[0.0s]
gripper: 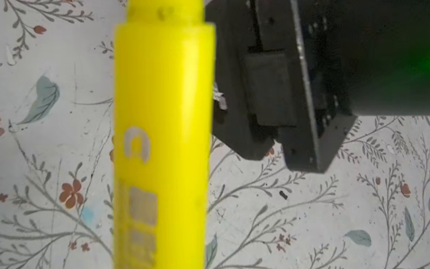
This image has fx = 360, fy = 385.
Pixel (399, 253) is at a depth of 0.307 meters.
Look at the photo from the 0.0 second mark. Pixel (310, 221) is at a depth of 0.264 meters.
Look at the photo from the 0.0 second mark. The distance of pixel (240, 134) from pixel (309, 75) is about 0.042 meters.
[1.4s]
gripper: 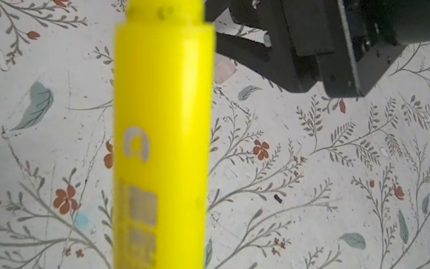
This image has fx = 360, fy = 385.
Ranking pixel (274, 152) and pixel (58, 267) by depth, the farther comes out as pixel (274, 152).
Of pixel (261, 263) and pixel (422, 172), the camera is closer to pixel (261, 263).
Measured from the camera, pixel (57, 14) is 0.194 meters away.
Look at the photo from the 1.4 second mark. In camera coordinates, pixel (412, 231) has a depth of 0.330 meters.
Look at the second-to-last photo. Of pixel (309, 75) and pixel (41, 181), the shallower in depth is pixel (309, 75).
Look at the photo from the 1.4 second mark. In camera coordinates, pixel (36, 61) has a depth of 0.181 meters.
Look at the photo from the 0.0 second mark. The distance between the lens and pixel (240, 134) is 0.158 meters.
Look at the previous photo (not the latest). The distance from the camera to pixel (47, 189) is 0.170 meters.
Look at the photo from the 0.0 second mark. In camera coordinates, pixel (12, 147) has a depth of 0.164 meters.
